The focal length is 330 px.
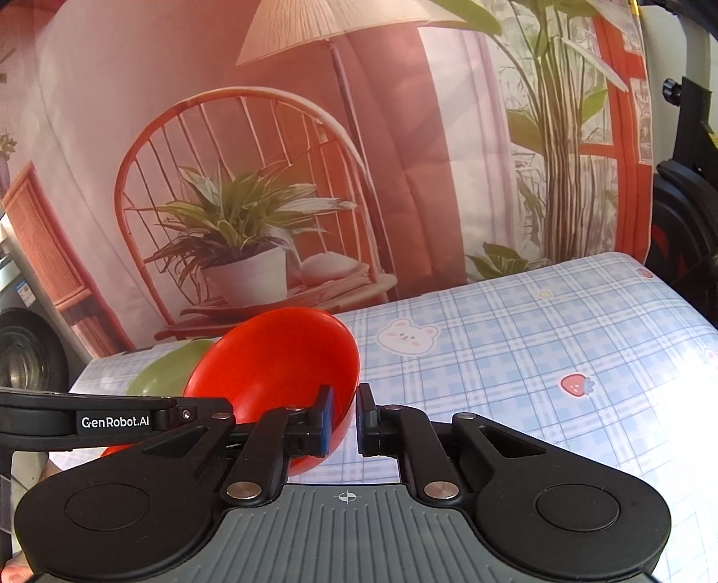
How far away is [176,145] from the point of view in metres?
0.384

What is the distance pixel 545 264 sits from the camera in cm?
48.1

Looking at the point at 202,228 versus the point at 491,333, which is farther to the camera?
the point at 202,228

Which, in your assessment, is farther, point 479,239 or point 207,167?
point 479,239

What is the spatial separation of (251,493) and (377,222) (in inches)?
17.68

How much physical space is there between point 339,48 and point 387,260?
31.9 centimetres

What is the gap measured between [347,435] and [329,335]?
0.402 feet

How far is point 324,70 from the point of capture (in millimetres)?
332

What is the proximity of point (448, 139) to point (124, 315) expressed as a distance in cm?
64.8

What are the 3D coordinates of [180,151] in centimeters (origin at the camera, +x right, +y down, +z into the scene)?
(-23.0, -22.6, 39.1)

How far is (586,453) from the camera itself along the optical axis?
0.587ft

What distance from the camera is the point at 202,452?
0.069m

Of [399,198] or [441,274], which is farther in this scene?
[441,274]

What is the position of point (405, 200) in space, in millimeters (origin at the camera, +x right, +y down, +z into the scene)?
(85, -157, 446)

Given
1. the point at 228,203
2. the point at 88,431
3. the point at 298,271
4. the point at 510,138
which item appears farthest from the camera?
the point at 298,271

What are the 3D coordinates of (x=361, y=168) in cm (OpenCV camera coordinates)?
(2.3, -19.1, 41.4)

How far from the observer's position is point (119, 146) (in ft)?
1.232

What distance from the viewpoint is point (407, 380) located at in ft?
0.975

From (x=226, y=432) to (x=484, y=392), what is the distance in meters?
0.233

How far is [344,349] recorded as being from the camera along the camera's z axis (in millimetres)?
172

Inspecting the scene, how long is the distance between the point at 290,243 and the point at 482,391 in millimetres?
341

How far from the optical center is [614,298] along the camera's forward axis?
281 mm

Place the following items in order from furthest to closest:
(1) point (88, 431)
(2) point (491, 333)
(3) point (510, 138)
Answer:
(3) point (510, 138), (2) point (491, 333), (1) point (88, 431)
